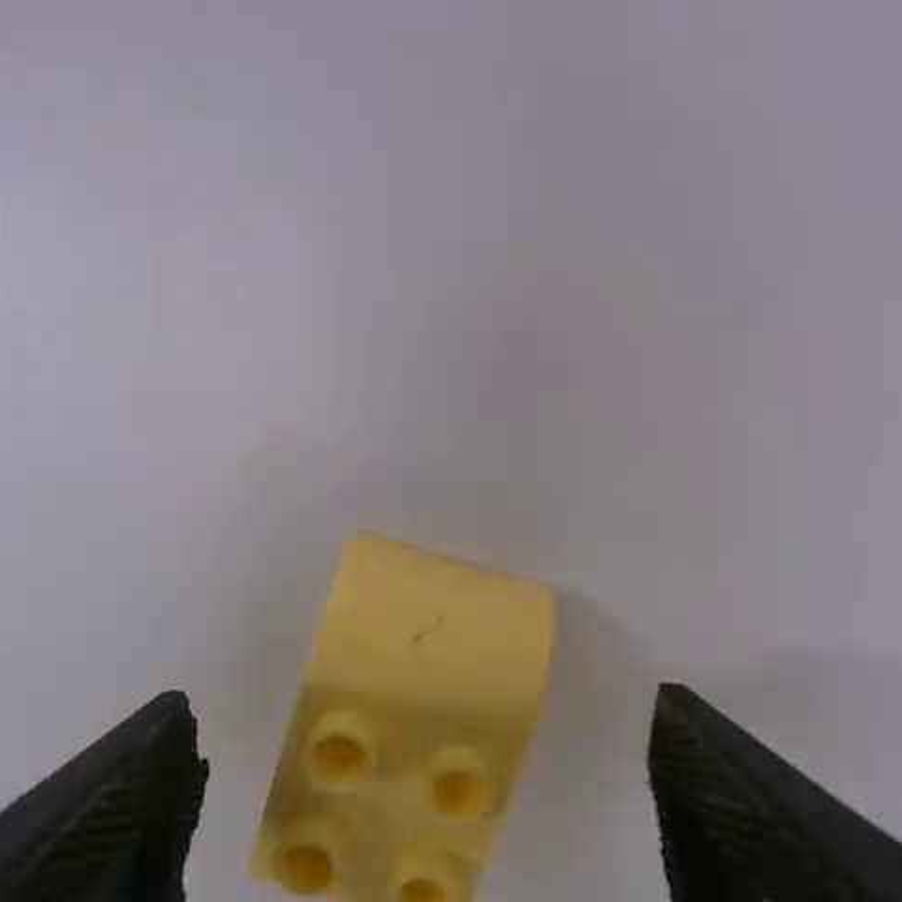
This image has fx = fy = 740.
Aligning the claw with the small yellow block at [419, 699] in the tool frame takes 1mm left and 6mm up.
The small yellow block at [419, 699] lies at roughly 92mm from the camera.
